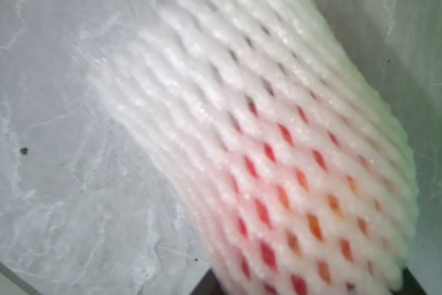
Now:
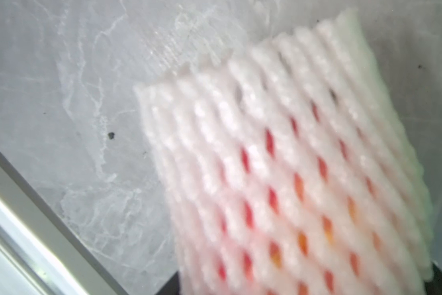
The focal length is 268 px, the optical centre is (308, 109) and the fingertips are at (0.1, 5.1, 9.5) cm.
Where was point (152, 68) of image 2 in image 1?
[60, 79]
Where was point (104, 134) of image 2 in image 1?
[16, 150]
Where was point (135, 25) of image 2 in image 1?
[36, 37]
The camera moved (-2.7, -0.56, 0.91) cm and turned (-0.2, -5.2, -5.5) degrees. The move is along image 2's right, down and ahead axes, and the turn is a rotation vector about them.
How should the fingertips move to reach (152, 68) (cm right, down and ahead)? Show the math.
Same point in image 1: (60, 79)
Lens distortion: small
Corrected for the turn = (60, 79) rotated by (0.2, 5.2, 5.5) degrees = (105, 59)
Disparity in x = 105 - 152 = -47 px
Pixels from centre = 105 - 308 = -203 px
Depth = (focal length · move right - pixels from centre · move ahead) / disparity = (268 · (-2.7) - (-203) · 0.91) / (-47) = (-723.6 - (-184.73)) / (-47) = -538.87 / (-47) = 11.5 cm
Right of the camera ≈ -6.7 cm
Down from the camera ≈ -1.6 cm
From the fingertips = (right, down, depth) - fingertips = (-6.7, -1.6, 11.5) - (0.1, 5.1, 9.5) = (-6.8, -6.7, 2.0) cm
Would the fingertips close on that exact spot? no
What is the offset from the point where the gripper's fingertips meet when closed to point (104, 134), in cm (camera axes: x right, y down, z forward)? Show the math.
Same point in image 1: (16, 150)
Lens distortion: small
Corrected for the turn = (16, 150) rotated by (0.2, 5.2, 5.5) degrees = (62, 121)
Disparity in x = 62 - 104 = -42 px
Pixels from centre = 62 - 308 = -246 px
Depth = (focal length · move right - pixels from centre · move ahead) / disparity = (268 · (-2.7) - (-246) · 0.91) / (-42) = (-723.6 - (-223.86)) / (-42) = -499.74 / (-42) = 11.9 cm
Right of the camera = (x - centre x) · depth / focal length = (104 - 308) · 11.9 / 268 = -9.1 cm
Down from the camera = (y - centre y) · depth / focal length = (134 - 109) · 11.9 / 268 = 1.1 cm
From the fingertips = (right, down, depth) - fingertips = (-9.1, 1.1, 11.9) - (0.1, 5.1, 9.5) = (-9.2, -4.0, 2.4) cm
Would the fingertips close on that exact spot? no
